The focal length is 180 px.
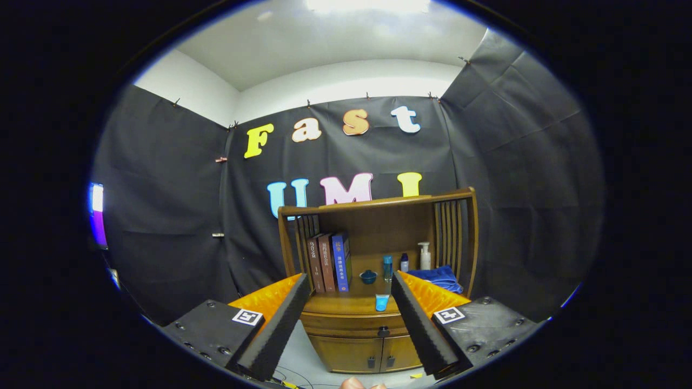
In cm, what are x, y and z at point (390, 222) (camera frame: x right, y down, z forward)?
(19.6, 11.6, 84.1)

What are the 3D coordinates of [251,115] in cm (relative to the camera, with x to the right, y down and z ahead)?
(-105.9, -105.7, 147.6)

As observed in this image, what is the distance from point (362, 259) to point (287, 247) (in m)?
0.45

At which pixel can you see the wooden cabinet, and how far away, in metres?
(373,324), 0.441 metres

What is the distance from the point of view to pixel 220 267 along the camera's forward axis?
1116mm

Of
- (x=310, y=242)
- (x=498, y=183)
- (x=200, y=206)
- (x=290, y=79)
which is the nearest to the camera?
(x=310, y=242)

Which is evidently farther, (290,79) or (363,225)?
(290,79)

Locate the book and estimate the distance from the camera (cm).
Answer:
(340, 262), 67.1 cm

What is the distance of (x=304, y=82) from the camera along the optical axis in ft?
4.67

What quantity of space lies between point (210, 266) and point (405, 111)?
2.11m

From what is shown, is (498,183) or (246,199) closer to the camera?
(498,183)

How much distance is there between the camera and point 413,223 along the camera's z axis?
82.5 centimetres

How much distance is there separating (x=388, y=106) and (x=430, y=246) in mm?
1212

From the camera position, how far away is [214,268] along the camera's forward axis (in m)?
1.03

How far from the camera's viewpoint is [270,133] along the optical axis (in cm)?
134.4

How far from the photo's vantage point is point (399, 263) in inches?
32.08

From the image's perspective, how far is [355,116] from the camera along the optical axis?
1234 millimetres

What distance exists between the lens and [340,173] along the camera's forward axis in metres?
1.20

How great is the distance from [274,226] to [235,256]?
558 millimetres
